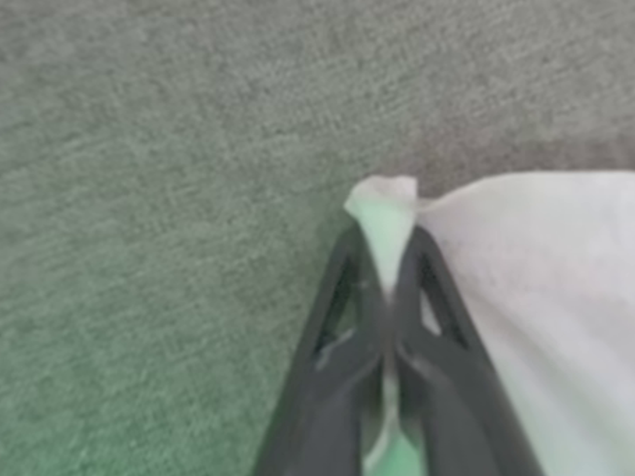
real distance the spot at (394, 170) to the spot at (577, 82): 34 mm
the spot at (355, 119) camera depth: 108 mm
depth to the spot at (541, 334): 98 mm
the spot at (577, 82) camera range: 108 mm
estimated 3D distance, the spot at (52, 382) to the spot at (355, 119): 62 mm
